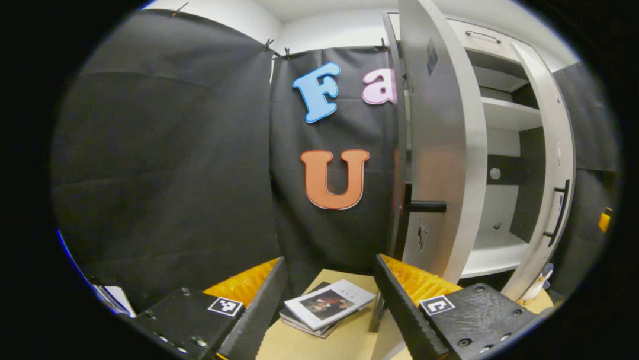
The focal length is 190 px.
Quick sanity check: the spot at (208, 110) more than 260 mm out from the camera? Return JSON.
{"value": true}
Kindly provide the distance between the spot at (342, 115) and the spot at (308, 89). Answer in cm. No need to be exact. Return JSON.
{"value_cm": 25}
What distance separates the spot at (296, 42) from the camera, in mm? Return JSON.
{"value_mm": 892}
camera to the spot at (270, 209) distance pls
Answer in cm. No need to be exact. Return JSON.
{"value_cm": 92}
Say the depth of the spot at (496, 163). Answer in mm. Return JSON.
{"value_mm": 441}
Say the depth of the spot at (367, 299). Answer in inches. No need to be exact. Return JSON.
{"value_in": 21}
